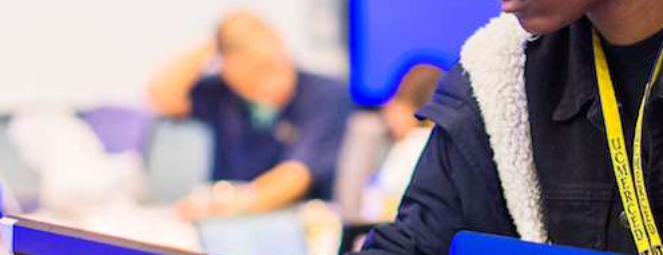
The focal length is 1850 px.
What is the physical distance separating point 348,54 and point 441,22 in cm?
38

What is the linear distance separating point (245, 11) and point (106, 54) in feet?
2.07

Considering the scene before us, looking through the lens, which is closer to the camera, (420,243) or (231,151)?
(420,243)

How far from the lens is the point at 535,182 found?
191 centimetres

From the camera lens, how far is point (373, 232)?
1957 millimetres

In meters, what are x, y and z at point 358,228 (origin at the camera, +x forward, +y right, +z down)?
(3.48, 0.05, 0.19)

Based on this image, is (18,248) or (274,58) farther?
(274,58)

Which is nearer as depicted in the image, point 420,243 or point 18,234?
point 18,234

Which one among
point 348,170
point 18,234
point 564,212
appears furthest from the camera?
point 348,170

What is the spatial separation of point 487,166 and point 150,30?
16.2 ft

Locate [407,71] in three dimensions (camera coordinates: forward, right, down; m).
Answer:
(5.49, 0.22, -0.17)

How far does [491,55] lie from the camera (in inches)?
76.4

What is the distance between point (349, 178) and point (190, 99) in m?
1.12

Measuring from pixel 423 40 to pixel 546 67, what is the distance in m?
5.24

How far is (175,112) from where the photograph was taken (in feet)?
21.8

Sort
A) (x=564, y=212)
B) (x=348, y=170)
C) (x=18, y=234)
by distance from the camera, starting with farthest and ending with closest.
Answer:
(x=348, y=170) → (x=564, y=212) → (x=18, y=234)

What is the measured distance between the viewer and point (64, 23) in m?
6.57

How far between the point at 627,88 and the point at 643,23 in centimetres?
7

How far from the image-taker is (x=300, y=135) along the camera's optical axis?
615cm

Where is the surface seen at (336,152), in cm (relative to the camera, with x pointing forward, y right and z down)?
(609, 2, 8)

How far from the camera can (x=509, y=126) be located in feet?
6.26

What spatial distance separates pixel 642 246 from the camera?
1.81 m

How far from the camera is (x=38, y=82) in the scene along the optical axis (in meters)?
6.52
